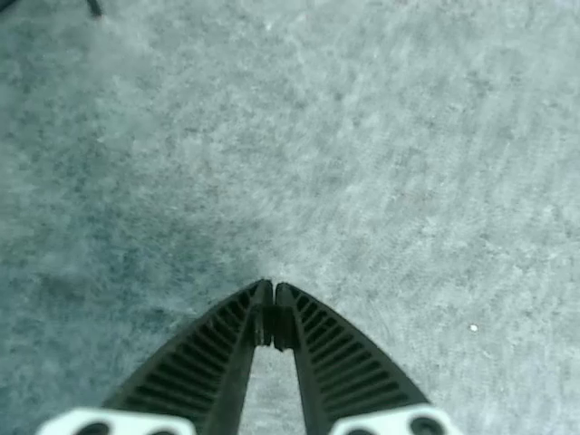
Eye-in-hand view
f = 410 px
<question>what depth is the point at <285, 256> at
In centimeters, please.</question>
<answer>14.0 cm</answer>
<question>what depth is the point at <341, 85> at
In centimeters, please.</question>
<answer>14.8 cm</answer>
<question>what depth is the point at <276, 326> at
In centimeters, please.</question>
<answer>11.5 cm</answer>
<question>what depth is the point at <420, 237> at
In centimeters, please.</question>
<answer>14.6 cm</answer>
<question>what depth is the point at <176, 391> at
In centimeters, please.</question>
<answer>8.5 cm</answer>
